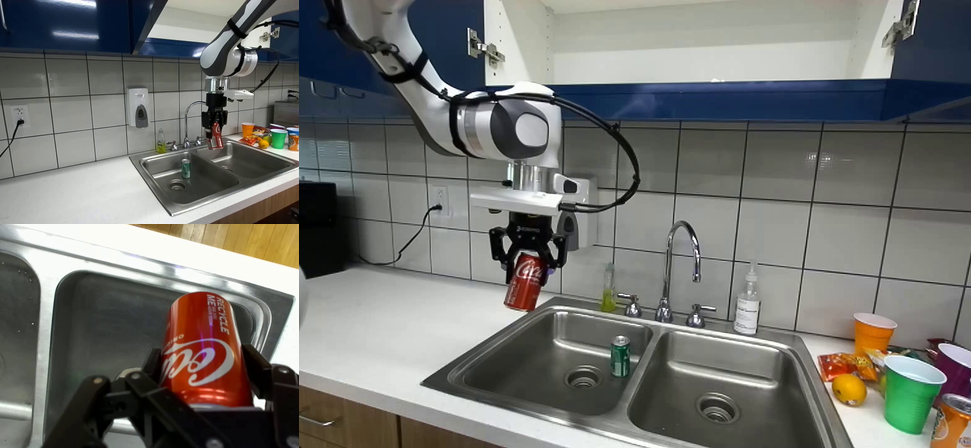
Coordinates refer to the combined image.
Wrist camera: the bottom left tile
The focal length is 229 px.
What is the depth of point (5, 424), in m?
0.547
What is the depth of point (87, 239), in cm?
34.5
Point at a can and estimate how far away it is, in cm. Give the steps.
Position in the image: (199, 338)
Endpoints: (163, 349), (241, 349)
Size in the image = 241 - 163 = 78 px
Real size ≈ 5.1 cm
Depth = focal length · real size / size in the image = 229 · 5.1 / 78 = 15.0 cm
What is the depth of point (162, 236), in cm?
35.2
